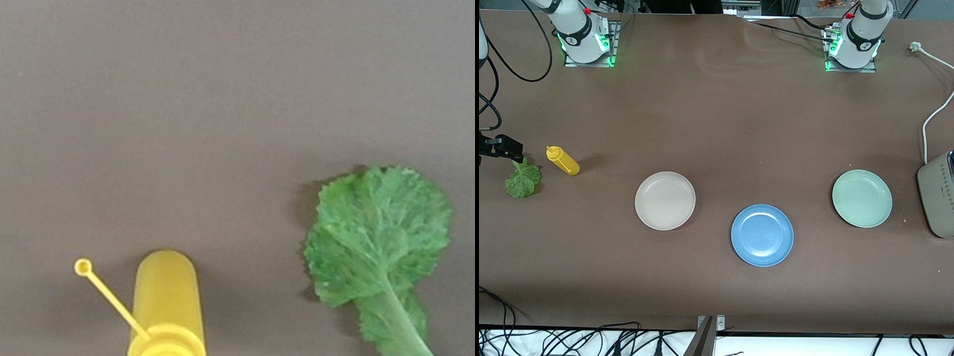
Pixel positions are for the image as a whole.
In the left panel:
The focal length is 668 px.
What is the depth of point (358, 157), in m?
0.52
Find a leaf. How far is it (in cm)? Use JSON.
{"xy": [382, 252], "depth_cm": 51.2}
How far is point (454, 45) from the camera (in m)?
0.51
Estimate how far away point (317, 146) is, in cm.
52.0
